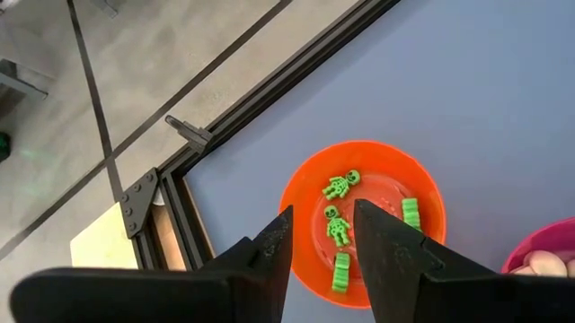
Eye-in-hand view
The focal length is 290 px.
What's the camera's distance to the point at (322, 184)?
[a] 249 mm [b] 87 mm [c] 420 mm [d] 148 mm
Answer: a
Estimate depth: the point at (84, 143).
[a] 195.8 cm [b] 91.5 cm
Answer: a
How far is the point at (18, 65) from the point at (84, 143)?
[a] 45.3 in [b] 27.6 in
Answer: a
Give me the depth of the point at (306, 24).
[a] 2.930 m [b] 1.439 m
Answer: b
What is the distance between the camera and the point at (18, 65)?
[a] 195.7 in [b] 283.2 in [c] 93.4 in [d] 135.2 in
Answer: c
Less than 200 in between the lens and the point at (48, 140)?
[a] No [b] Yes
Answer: b
